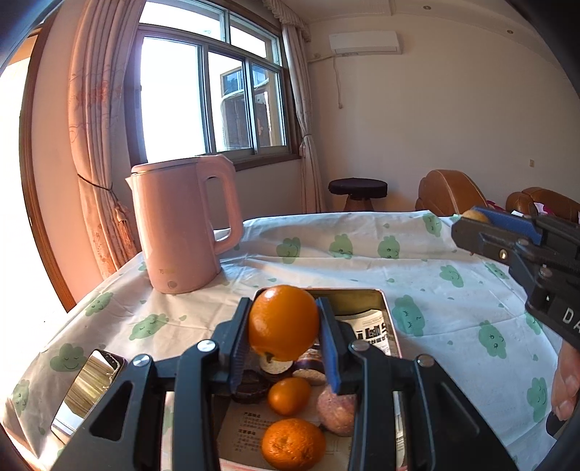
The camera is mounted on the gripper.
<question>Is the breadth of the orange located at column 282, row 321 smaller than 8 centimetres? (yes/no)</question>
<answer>yes</answer>
